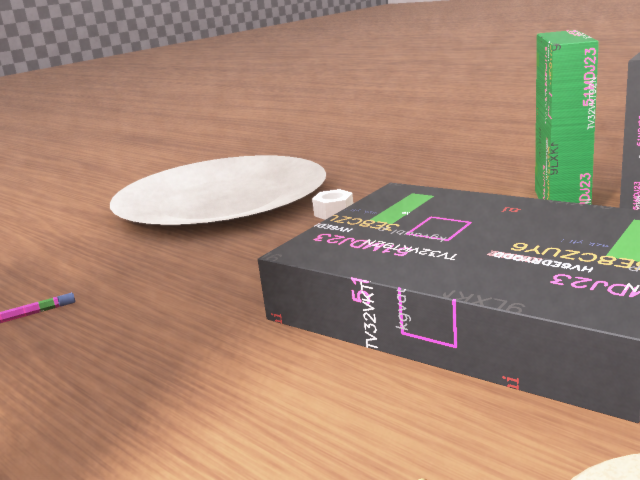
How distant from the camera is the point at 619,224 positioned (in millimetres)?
506

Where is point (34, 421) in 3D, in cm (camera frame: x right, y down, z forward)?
(-18.6, 11.8, 44.5)

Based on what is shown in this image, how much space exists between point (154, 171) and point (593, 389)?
2.483 feet

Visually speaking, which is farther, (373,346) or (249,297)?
(249,297)

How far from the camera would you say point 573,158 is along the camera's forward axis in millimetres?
639

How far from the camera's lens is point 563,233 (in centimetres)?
50.2

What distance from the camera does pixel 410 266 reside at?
1.565 ft

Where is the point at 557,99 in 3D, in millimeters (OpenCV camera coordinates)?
(215, -127, 621)

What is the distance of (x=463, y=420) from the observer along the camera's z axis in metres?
0.400

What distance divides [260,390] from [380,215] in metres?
0.197

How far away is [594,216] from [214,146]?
2.339 ft

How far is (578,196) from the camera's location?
65.2cm

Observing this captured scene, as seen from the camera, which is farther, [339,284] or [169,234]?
[169,234]

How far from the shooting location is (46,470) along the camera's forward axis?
1.304ft

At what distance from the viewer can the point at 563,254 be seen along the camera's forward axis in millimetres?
469

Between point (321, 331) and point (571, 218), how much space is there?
21.1cm

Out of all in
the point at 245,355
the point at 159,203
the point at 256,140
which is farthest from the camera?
the point at 256,140
